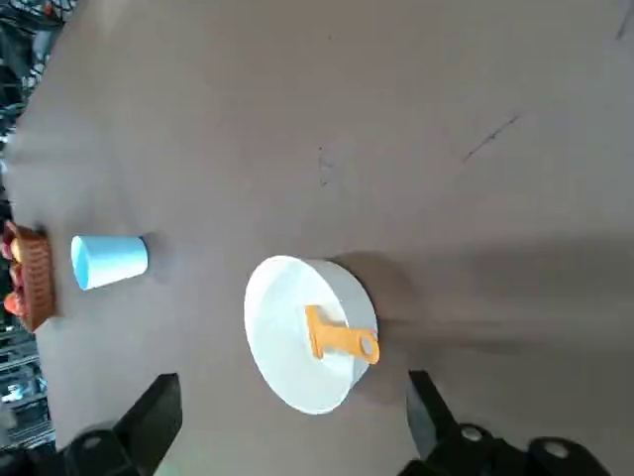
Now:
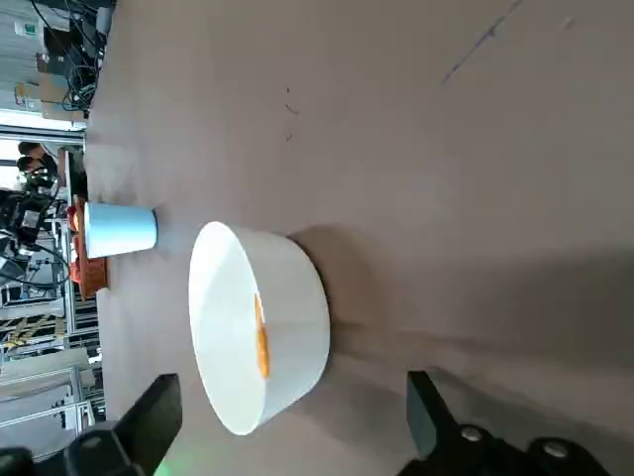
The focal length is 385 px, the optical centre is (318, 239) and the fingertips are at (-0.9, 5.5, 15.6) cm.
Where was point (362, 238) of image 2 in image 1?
[399, 259]
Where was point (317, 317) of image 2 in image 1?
[371, 317]
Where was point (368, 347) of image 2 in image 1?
[410, 334]
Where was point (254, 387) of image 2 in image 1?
[319, 370]
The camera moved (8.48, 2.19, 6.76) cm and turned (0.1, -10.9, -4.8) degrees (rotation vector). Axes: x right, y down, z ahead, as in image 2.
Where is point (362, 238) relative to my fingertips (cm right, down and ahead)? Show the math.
Same point in image 1: (399, 259)
Lens distortion: small
With the camera's turn undone = (399, 259) rotated by (-0.1, 10.9, 4.8) degrees = (477, 271)
Shift in x = 477 - 362 = 115 px
Pixels from centre = 477 - 318 = 159 px
Depth = (focal length * move right - pixels from centre * move ahead) / shift = (385 * 8.48 - 159 * 6.76) / 115 = (3264.8 - 1074.84) / 115 = 2189.96 / 115 = 19.0 cm
Right of the camera = (x - centre x) * depth / focal length = (362 - 318) * 19.0 / 385 = 2.2 cm
Down from the camera = (y - centre y) * depth / focal length = (238 - 239) * 19.0 / 385 = 0.0 cm
Offset = (right, down, depth) - fingertips = (2.2, 0.0, 19.0) - (-0.9, 5.5, 15.6) = (3.1, -5.5, 3.4) cm
Between the fingers? no
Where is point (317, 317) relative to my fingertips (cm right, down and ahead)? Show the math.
Same point in image 1: (371, 317)
Lens distortion: small
With the camera's turn undone = (371, 317) rotated by (-0.1, 10.9, 4.8) degrees = (441, 329)
Shift in x = 441 - 317 = 124 px
Pixels from centre = 441 - 318 = 123 px
Depth = (focal length * move right - pixels from centre * move ahead) / shift = (385 * 8.48 - 123 * 6.76) / 124 = (3264.8 - 831.48) / 124 = 2433.32 / 124 = 19.6 cm
Right of the camera = (x - centre x) * depth / focal length = (317 - 318) * 19.6 / 385 = -0.1 cm
Down from the camera = (y - centre y) * depth / focal length = (317 - 239) * 19.6 / 385 = 4.0 cm
Offset = (right, down, depth) - fingertips = (-0.1, 4.0, 19.6) - (-0.9, 5.5, 15.6) = (0.8, -1.5, 4.0) cm
Between the fingers? no
